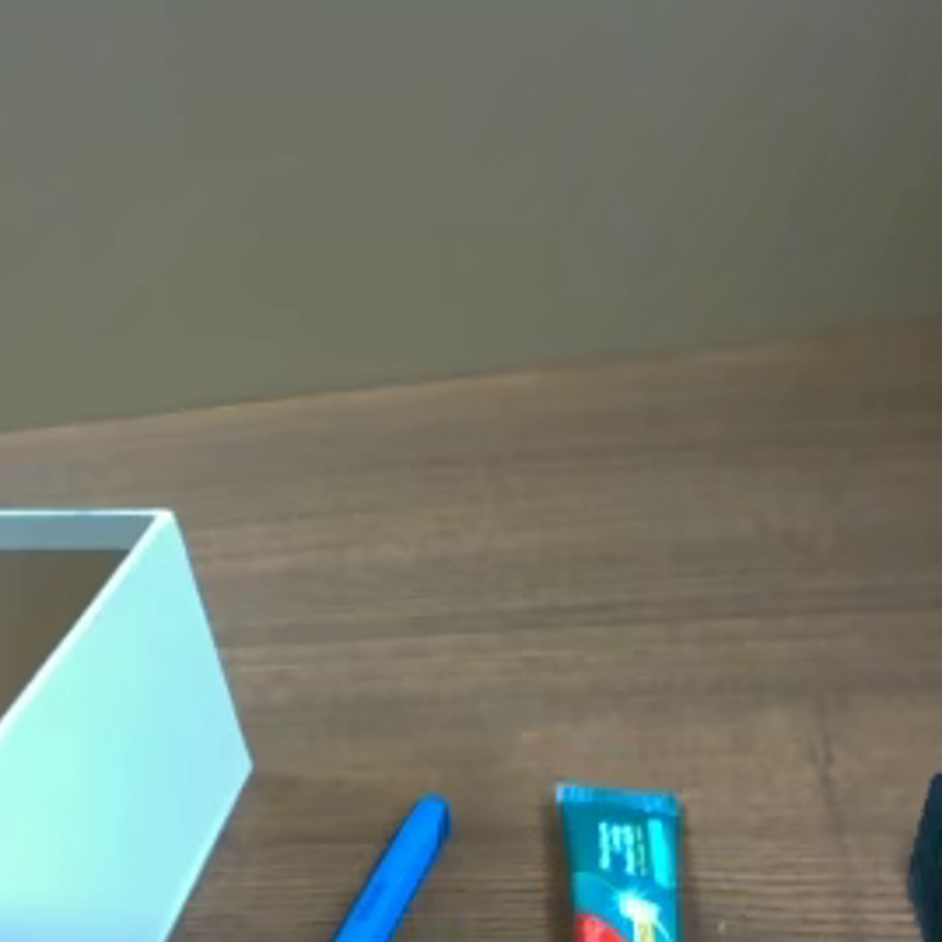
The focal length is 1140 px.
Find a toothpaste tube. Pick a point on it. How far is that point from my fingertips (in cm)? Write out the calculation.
Where the fingertips would meet: pixel (397, 822), depth ≈ 9.5 cm
Toothpaste tube: pixel (625, 824), depth ≈ 31.7 cm
Ahead = object depth − fingertip depth = 31.7 − 9.5 = 22.2 cm
Right of the fingertips ≈ 6.3 cm
Down from the fingertips ≈ 8.3 cm
Total distance = √(ahead² + right² + down²) = √(22.2² + 6.3² + 8.3²) = 24.5 cm
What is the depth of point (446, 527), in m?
0.495
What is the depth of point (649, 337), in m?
0.612
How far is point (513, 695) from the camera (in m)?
0.388
